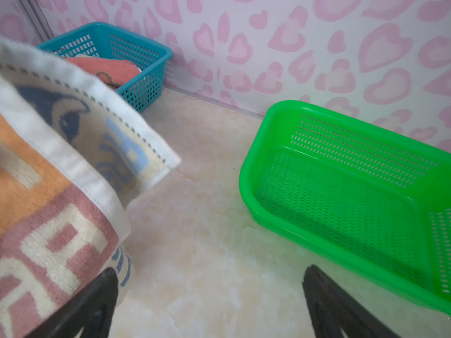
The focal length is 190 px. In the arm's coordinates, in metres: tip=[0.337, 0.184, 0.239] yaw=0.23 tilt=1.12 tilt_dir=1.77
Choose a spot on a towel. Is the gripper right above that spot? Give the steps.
Towel: at (76, 154)
Spot straight below the gripper: (198, 306)
Offset right in the picture ≈ -0.076 m
Offset up in the picture ≈ 0.055 m
Picture right, in the arm's axes = (cos(yaw), sin(yaw)) = (cos(0.23), sin(0.23)) = (0.974, 0.228)
Picture up, in the arm's axes = (-sin(yaw), cos(yaw)) = (-0.228, 0.974)
Move = offset right · picture right + offset up · picture up = -0.076 · (0.974, 0.228) + 0.055 · (-0.228, 0.974) = (-0.087, 0.036) m
New position = tip + move = (0.337, 0.184) + (-0.087, 0.036) = (0.250, 0.220) m
Length of the move = √((-0.087)² + 0.036²) = 0.094 m
Lined up (within 0.02 m)? 0.094 ≥ 0.02, so no
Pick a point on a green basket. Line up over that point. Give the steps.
Green basket: at (366, 195)
Spot straight below the gripper: (198, 306)
Offset right in the picture ≈ 0.336 m
Offset up in the picture ≈ 0.170 m
Picture right, in the arm's axes = (cos(yaw), sin(yaw)) = (cos(0.23), sin(0.23)) = (0.974, 0.228)
Picture up, in the arm's axes = (-sin(yaw), cos(yaw)) = (-0.228, 0.974)
Move = offset right · picture right + offset up · picture up = 0.336 · (0.974, 0.228) + 0.170 · (-0.228, 0.974) = (0.289, 0.242) m
New position = tip + move = (0.337, 0.184) + (0.289, 0.242) = (0.626, 0.426) m
Length of the move = √(0.289² + 0.242²) = 0.377 m
Lined up to begin with (within 0.02 m)? 0.377 ≥ 0.02, so no
